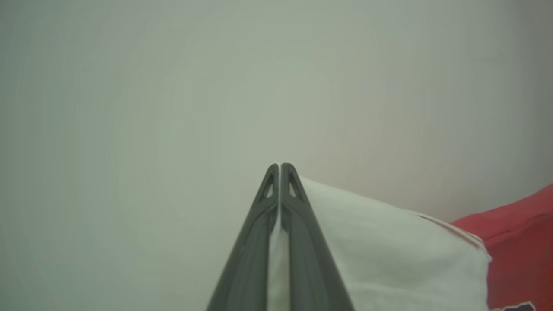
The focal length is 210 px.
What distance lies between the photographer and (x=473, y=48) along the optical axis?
403mm

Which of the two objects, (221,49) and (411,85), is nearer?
(221,49)

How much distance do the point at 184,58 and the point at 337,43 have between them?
0.208 m

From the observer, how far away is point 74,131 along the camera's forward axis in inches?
10.35

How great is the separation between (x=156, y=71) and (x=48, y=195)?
189 millimetres

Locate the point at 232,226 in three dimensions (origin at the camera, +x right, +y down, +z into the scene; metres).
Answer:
(-0.061, 0.081, 0.277)

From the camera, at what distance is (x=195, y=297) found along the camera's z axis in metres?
0.268

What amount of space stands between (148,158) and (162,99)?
7.3 cm

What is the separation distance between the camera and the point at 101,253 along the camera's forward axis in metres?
0.238

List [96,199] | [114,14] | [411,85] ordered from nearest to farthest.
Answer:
1. [96,199]
2. [114,14]
3. [411,85]

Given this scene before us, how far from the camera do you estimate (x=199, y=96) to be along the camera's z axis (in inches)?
9.95

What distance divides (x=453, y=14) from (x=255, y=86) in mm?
440

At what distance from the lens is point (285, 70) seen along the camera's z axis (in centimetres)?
27.5

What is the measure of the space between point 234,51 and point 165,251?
265 millimetres

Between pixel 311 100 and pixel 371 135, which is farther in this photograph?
pixel 371 135

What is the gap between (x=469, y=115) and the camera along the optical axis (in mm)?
419

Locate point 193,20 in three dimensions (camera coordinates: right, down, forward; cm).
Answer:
(-11.3, -19.4, 27.1)

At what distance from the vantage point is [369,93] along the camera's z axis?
31.3cm

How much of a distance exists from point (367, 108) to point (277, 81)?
145 millimetres

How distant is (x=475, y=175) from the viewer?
432 mm

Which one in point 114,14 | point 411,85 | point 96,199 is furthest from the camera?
point 411,85

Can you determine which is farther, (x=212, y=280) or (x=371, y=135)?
(x=371, y=135)

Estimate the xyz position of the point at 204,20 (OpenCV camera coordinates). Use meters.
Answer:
(-0.098, -0.192, 0.268)
